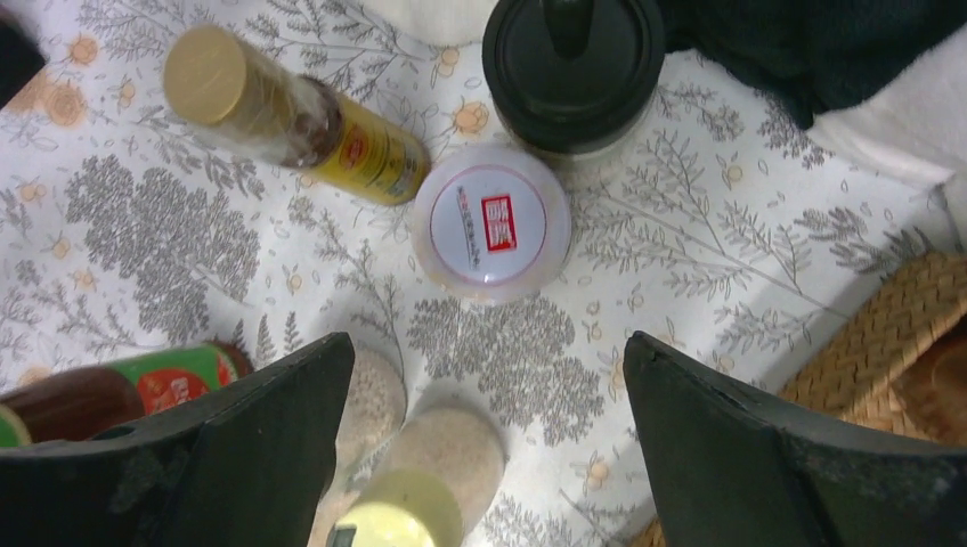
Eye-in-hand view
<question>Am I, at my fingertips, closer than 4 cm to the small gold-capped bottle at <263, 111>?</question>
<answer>Nope.</answer>
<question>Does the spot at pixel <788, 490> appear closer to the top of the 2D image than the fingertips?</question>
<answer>Nope.</answer>
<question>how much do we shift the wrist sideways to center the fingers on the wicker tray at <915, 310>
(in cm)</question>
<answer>Right: 17.8 cm.</answer>
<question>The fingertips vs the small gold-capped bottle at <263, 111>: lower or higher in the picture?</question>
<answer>Lower.</answer>
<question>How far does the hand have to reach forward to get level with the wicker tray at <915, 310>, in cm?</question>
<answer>3.8 cm.</answer>
